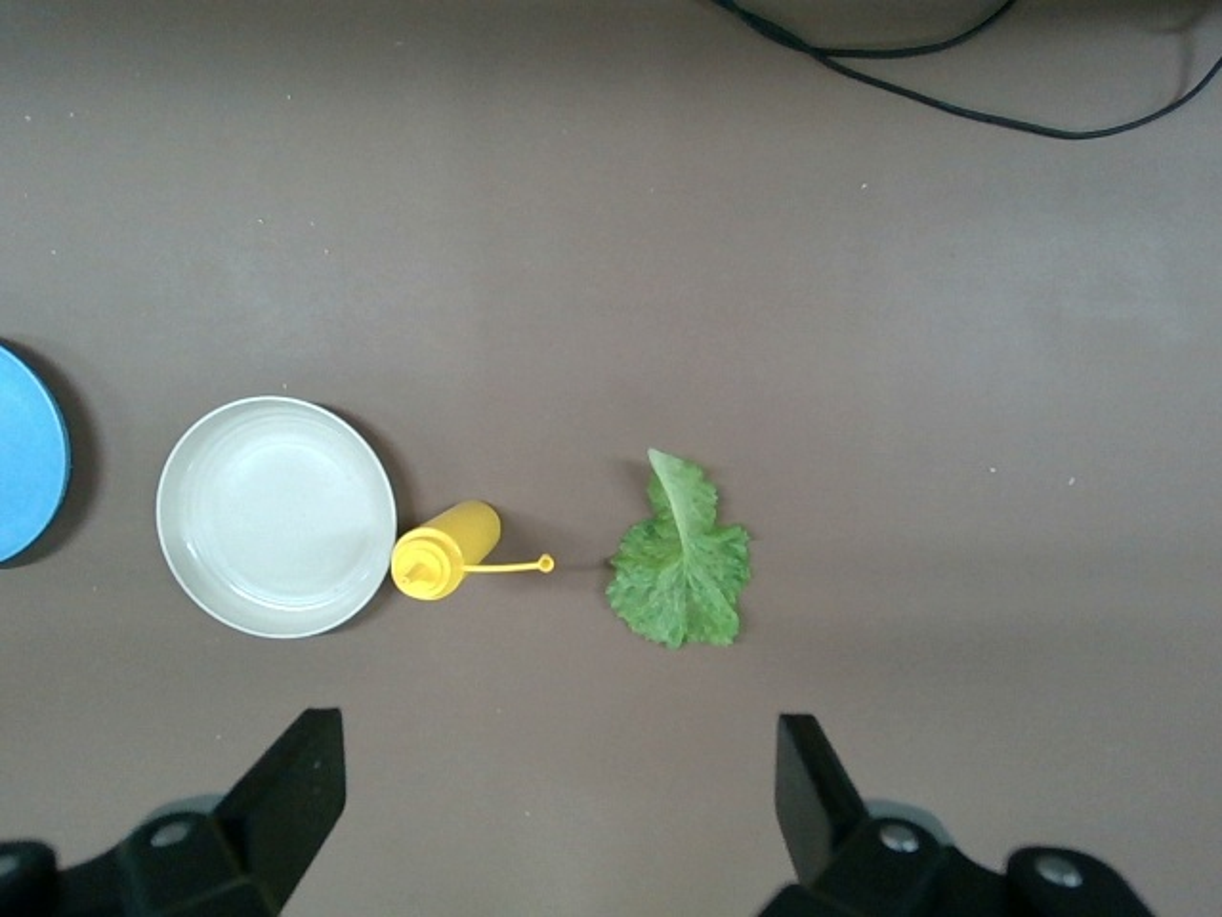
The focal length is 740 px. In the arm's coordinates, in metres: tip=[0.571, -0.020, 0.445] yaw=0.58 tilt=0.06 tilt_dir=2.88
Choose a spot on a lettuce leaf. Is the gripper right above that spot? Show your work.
Lettuce leaf: pixel (682, 562)
Going straight down, the gripper lands at: (619, 495)
Offset right in the picture ≈ 0.050 m
Offset up in the picture ≈ -0.053 m
Picture right, in the arm's axes = (cos(yaw), sin(yaw)) = (cos(0.58), sin(0.58)) = (0.836, 0.548)
Picture up, in the arm's axes = (-sin(yaw), cos(yaw)) = (-0.548, 0.836)
Move = offset right * picture right + offset up * picture up = 0.050 * (0.836, 0.548) + (-0.053) * (-0.548, 0.836) = (0.071, -0.017) m
Goal = tip + move = (0.571, -0.020) + (0.071, -0.017) = (0.642, -0.037) m
Length of the move = sqrt(0.071^2 + (-0.017)^2) = 0.073 m
Lined up (within 0.02 m)? 0.073 >= 0.02, so no
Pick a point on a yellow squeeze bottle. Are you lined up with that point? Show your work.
Yellow squeeze bottle: pixel (443, 554)
Going straight down, the gripper lands at: (619, 495)
Offset right in the picture ≈ -0.106 m
Offset up in the picture ≈ -0.020 m
Picture right, in the arm's axes = (cos(yaw), sin(yaw)) = (cos(0.58), sin(0.58)) = (0.836, 0.548)
Picture up, in the arm's axes = (-sin(yaw), cos(yaw)) = (-0.548, 0.836)
Move = offset right * picture right + offset up * picture up = -0.106 * (0.836, 0.548) + (-0.020) * (-0.548, 0.836) = (-0.078, -0.075) m
Goal = tip + move = (0.571, -0.020) + (-0.078, -0.075) = (0.493, -0.095) m
Length of the move = sqrt((-0.078)^2 + (-0.075)^2) = 0.108 m
Lined up (within 0.02 m)? 0.108 >= 0.02, so no
